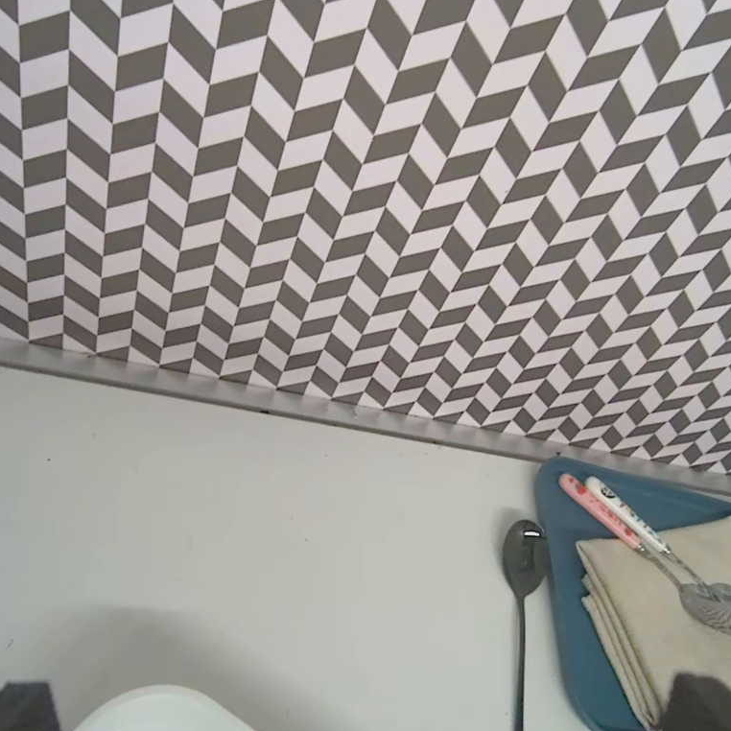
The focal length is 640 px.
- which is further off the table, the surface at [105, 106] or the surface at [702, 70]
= surface at [702, 70]
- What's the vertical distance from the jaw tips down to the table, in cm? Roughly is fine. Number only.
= 33
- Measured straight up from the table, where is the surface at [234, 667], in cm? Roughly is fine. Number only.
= 0
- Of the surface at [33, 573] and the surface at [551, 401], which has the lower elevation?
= surface at [33, 573]
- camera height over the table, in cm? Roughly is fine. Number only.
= 43
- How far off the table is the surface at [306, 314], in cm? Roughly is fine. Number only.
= 9
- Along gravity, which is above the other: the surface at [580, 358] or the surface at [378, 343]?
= surface at [580, 358]
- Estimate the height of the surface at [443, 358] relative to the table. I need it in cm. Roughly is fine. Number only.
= 8
